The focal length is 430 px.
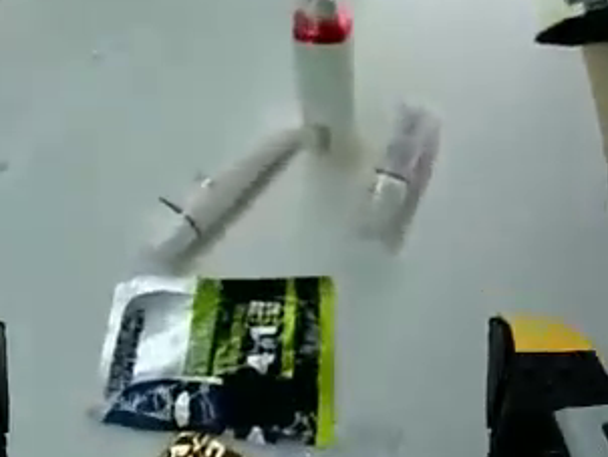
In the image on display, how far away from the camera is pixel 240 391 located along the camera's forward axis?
10.13 inches

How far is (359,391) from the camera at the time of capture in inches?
10.17

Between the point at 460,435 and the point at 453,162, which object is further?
the point at 453,162

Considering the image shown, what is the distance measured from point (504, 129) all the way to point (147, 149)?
1.118 ft

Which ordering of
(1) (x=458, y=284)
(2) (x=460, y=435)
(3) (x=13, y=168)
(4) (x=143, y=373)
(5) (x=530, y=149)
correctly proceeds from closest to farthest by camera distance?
(2) (x=460, y=435) < (4) (x=143, y=373) < (1) (x=458, y=284) < (5) (x=530, y=149) < (3) (x=13, y=168)

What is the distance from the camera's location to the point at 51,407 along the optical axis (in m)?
0.25

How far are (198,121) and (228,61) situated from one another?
0.329 ft

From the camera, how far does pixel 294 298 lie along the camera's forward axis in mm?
293

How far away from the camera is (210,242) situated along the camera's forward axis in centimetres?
32.4

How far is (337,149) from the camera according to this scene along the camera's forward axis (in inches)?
13.52

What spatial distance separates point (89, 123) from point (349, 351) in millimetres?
354

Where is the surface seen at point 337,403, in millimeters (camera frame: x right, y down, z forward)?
(24, 111, 255)

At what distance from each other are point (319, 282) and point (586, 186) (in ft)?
0.83

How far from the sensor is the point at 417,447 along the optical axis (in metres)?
0.23

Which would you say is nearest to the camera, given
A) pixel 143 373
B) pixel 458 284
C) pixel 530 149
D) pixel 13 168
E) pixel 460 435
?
pixel 460 435

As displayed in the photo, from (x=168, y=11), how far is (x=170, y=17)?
23 millimetres

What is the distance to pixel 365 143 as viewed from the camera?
36.7 centimetres

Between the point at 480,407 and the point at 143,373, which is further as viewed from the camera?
the point at 143,373

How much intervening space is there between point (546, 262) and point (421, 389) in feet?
0.44

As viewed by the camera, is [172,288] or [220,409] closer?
[220,409]

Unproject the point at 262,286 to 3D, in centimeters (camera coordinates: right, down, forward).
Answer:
(-2.8, 4.1, 29.9)

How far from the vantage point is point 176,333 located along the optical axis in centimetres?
28.3

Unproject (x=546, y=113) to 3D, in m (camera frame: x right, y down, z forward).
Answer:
(0.250, -0.100, 0.370)
